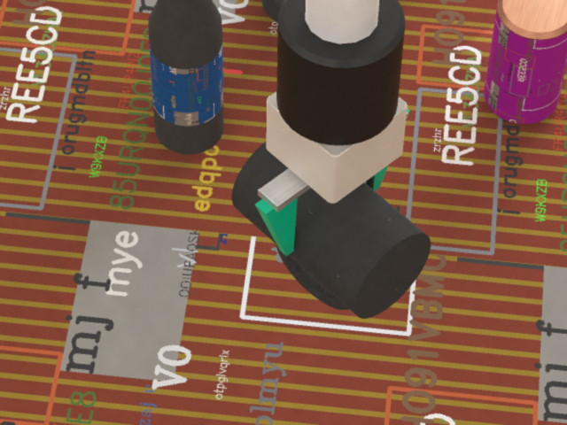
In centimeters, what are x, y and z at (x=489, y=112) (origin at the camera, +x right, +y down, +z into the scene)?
(18.0, -8.8, 172.0)

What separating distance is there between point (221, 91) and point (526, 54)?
0.257 meters

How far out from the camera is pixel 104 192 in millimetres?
1664

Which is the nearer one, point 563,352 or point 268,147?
point 268,147

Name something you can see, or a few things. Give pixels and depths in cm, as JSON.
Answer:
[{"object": "mug", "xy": [341, 242], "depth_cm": 117.7}]

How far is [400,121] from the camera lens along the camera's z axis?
113.3 cm

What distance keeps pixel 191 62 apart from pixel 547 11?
29.9 cm

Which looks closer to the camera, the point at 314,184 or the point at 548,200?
the point at 314,184

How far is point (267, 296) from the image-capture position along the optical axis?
1607 millimetres

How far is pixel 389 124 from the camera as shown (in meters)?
1.124

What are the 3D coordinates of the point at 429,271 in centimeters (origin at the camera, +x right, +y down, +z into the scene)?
(12.0, 4.9, 162.3)

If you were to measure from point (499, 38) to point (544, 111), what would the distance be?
0.093 m

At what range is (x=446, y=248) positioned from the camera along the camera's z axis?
64.43 inches

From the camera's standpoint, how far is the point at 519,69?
165.0cm

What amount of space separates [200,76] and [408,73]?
0.226 metres

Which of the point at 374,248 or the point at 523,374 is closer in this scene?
the point at 374,248

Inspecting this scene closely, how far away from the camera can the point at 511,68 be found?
5.427 feet

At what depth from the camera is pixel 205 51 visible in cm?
158.5
